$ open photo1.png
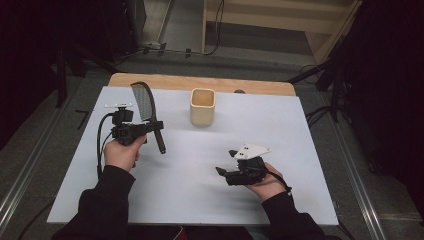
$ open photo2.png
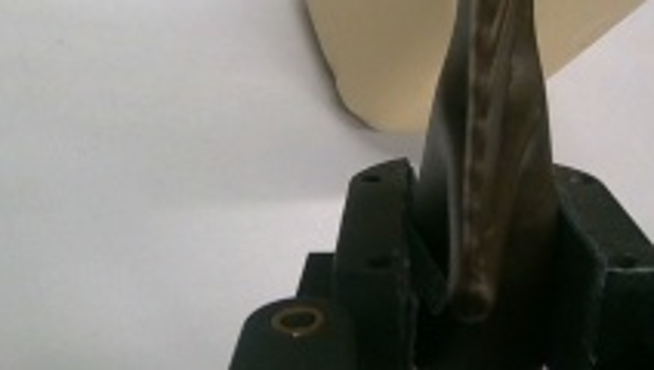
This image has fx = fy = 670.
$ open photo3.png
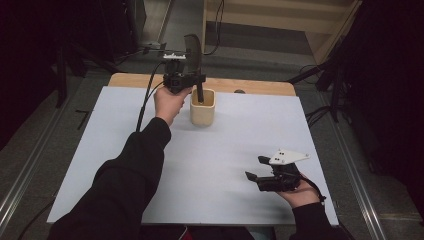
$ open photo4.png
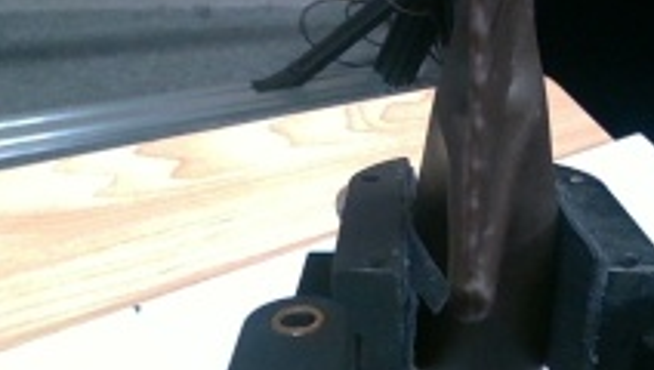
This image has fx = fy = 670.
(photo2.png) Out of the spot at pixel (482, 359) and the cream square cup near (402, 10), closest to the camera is the spot at pixel (482, 359).
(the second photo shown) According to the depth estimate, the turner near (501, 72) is 7.9 cm from the camera.
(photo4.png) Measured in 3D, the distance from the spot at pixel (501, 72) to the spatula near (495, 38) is 0.4 cm.
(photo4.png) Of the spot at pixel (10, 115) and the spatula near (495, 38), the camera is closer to the spatula near (495, 38).
